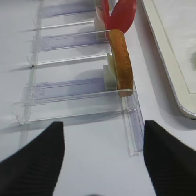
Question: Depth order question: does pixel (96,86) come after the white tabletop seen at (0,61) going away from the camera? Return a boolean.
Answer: false

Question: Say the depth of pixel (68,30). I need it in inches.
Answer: Its depth is about 16.8 in.

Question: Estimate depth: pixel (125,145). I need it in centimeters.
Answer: 28.5 cm, roughly.

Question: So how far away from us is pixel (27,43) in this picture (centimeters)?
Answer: About 42.0 cm.

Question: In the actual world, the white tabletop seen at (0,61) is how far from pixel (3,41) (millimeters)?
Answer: My estimate is 57 mm.

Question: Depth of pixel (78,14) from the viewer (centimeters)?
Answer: The camera is 45.5 cm from pixel (78,14).

